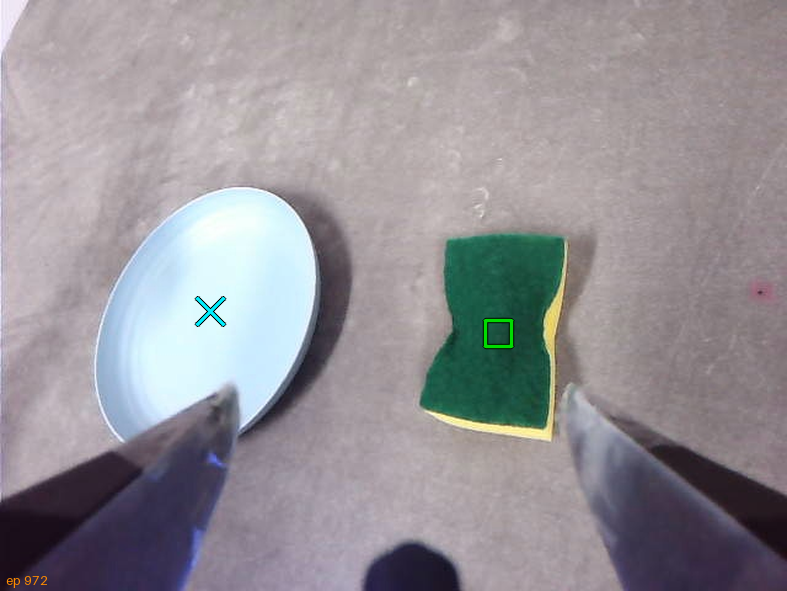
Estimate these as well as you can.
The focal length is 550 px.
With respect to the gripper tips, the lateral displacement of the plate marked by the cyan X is 144 millimetres left.
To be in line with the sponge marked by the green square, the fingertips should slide 49 millimetres right.
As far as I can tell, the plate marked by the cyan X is 417 millimetres from the camera.
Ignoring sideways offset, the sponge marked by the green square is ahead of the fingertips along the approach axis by 138 millimetres.
